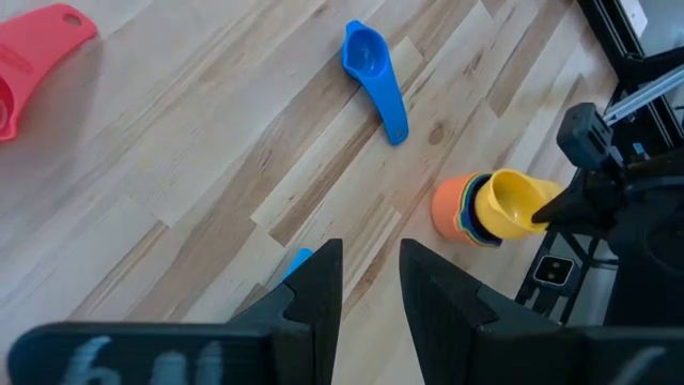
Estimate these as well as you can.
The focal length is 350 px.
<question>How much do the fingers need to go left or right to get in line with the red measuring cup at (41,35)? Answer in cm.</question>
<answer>left 22.0</answer>
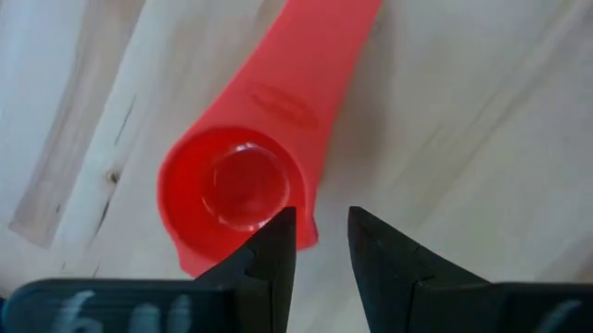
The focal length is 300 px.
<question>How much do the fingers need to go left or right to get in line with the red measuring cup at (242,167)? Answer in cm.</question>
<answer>left 3.5</answer>
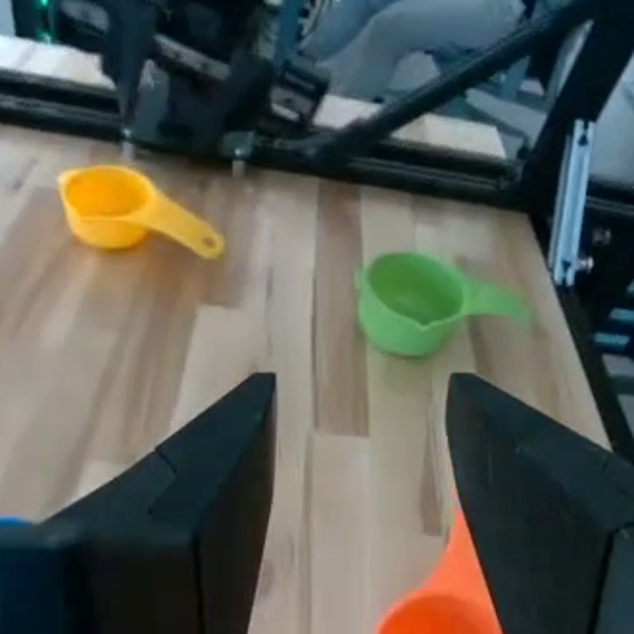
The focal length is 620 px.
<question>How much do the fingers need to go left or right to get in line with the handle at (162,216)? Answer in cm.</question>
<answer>left 13.1</answer>
